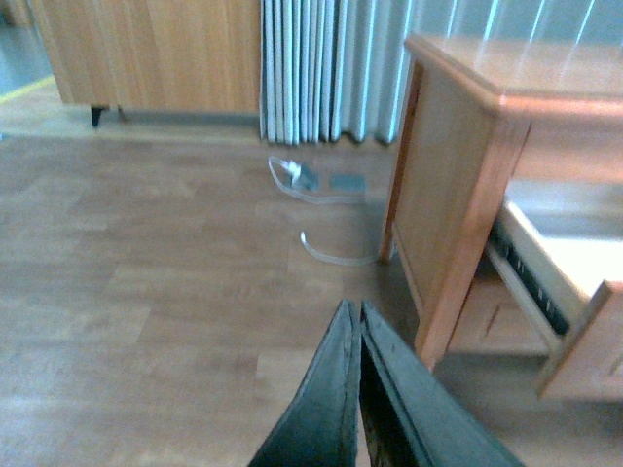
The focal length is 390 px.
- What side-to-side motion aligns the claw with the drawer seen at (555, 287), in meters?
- It's 0.223 m to the right.
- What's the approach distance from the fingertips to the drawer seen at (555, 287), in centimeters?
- Approximately 21.5 cm.
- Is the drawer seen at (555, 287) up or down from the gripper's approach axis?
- Move down.
